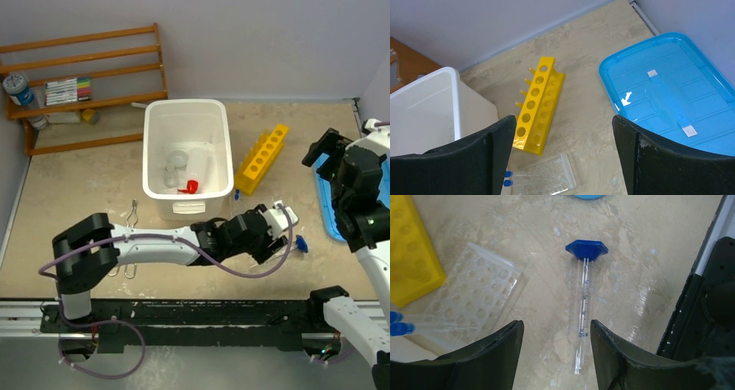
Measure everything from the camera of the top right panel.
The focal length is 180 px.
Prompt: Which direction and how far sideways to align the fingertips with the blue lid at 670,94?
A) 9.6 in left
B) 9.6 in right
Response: B)

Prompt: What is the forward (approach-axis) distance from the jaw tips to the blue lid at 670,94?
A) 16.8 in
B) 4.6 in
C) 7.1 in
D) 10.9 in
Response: C)

